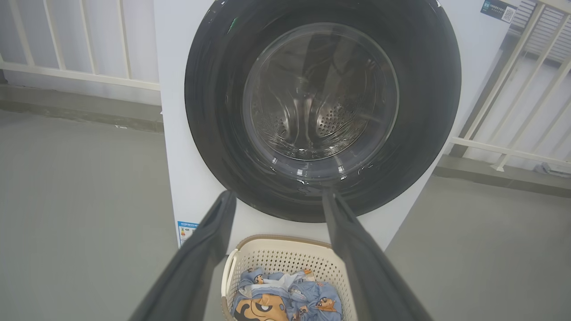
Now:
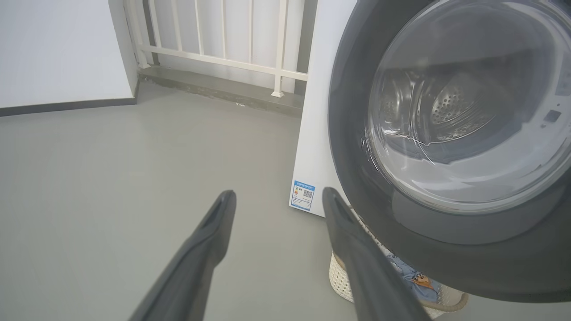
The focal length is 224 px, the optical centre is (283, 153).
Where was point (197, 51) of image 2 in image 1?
[55, 65]
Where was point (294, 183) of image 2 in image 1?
[178, 223]
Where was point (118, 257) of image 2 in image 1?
out of view
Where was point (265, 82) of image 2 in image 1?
[152, 99]
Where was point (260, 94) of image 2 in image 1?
[147, 113]
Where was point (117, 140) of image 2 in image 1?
out of view
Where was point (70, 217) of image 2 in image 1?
out of view
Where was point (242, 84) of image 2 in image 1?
[123, 102]
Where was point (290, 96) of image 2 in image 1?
hidden
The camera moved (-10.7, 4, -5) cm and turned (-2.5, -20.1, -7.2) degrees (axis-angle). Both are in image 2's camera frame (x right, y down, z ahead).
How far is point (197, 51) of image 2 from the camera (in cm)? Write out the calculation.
Match in image 1: (55, 65)
Lens distortion: too large to triangulate
Depth by eye ≈ 148.9 cm
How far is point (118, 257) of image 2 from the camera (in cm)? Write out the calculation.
Match in image 1: out of view, so can't triangulate
Depth by eye ≈ 55.5 cm
